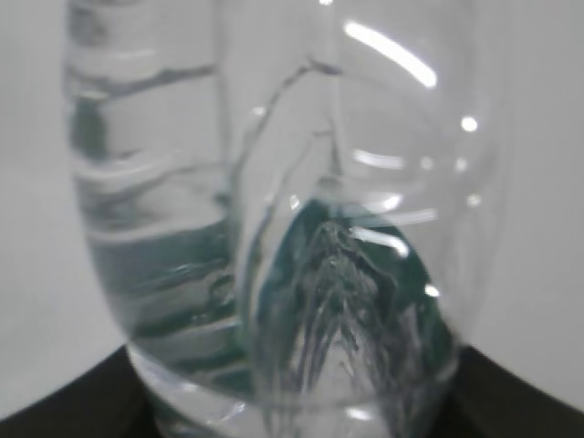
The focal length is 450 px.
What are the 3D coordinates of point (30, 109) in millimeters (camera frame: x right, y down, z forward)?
(-137, -48, 235)

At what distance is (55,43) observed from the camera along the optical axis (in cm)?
25.1

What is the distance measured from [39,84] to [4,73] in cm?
2.2

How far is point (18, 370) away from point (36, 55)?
164 millimetres

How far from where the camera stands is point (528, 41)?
10.50 inches

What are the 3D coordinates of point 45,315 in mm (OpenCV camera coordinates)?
(-137, 62, 248)

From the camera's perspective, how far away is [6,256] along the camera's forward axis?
223 mm

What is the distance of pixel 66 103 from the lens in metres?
0.260

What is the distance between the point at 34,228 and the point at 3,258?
0.023 metres

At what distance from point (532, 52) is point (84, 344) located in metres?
0.323

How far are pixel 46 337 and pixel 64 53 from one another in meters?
0.160

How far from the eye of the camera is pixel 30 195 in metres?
0.236

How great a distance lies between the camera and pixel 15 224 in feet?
0.745

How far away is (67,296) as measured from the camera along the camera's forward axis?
0.264 m

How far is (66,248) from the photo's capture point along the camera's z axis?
0.858 ft

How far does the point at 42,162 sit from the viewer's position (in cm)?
24.4

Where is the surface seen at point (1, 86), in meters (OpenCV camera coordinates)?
(-0.141, -0.056, 0.217)
